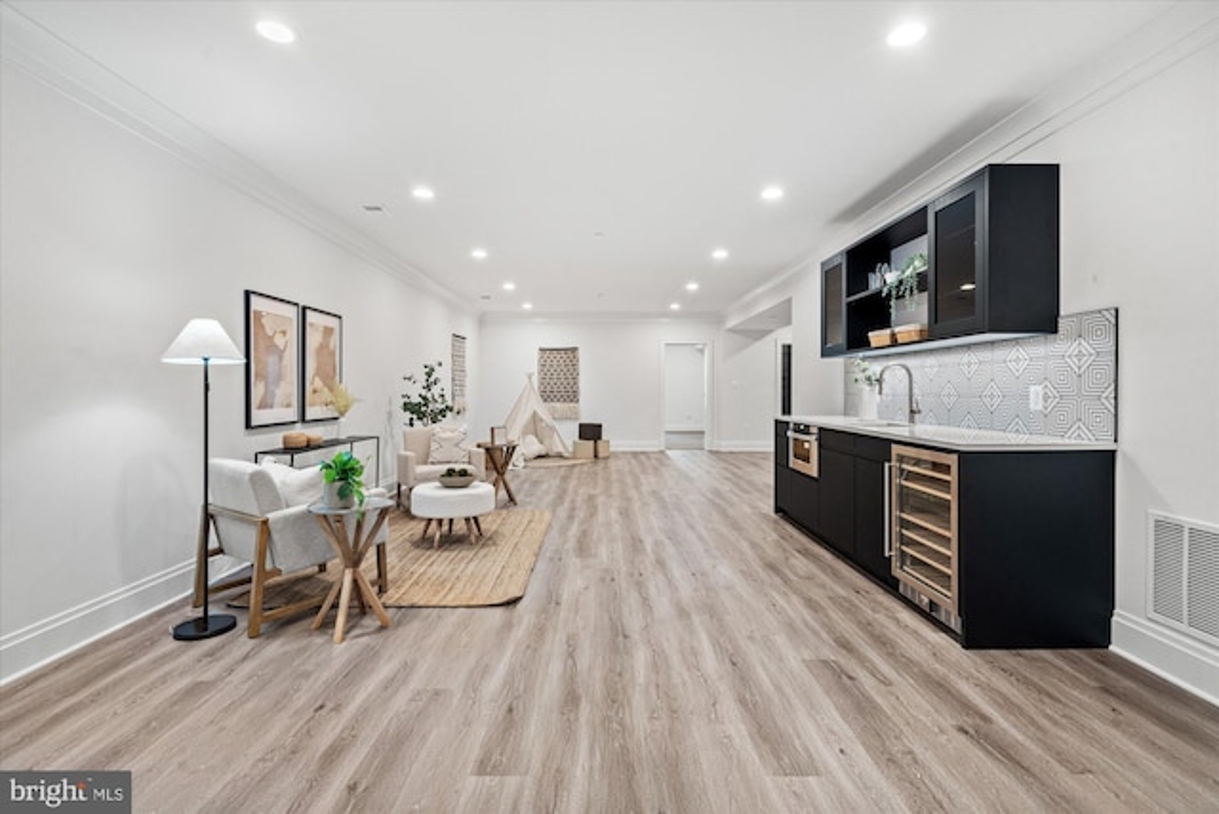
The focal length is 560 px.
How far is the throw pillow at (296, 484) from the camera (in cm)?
311.7
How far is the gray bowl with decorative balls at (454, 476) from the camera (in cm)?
444.1
